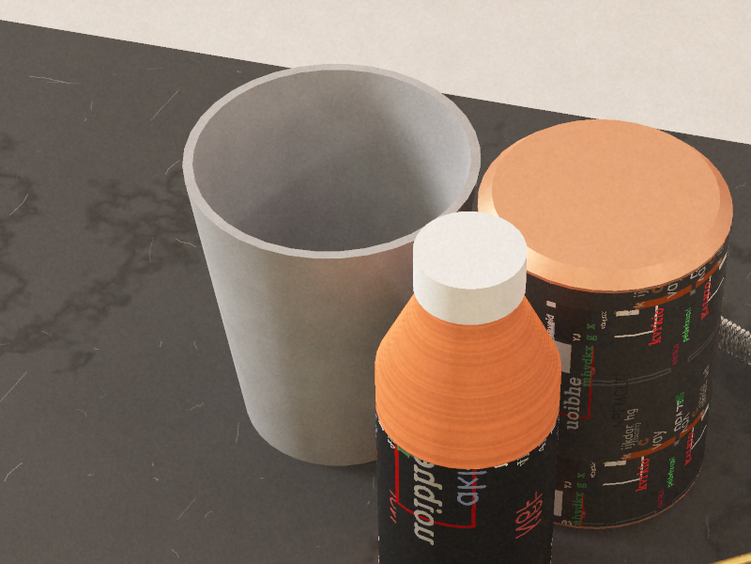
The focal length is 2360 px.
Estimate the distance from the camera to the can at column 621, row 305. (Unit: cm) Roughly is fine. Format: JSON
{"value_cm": 66}
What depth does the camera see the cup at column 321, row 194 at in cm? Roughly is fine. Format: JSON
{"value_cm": 76}
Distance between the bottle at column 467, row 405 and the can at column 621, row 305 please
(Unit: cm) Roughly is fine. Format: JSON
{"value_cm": 6}
